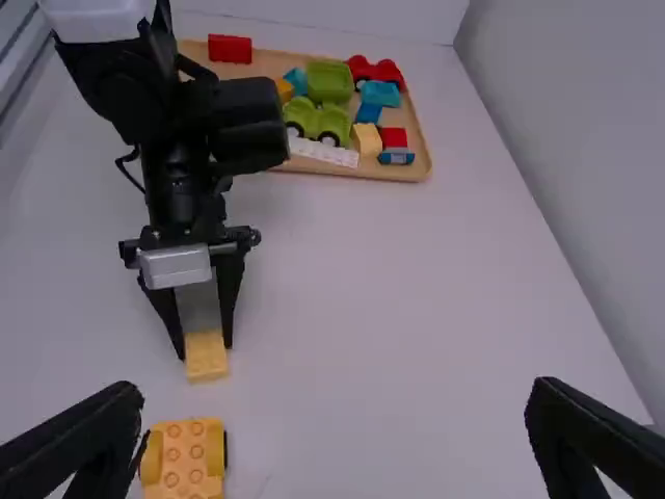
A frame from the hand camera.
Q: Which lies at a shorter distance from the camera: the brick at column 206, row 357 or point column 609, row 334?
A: brick at column 206, row 357
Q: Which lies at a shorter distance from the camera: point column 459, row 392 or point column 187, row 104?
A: point column 187, row 104
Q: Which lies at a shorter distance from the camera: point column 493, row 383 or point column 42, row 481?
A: point column 42, row 481
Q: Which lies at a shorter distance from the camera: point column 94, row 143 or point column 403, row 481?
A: point column 403, row 481
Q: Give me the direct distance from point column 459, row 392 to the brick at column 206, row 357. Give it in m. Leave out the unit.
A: 0.231
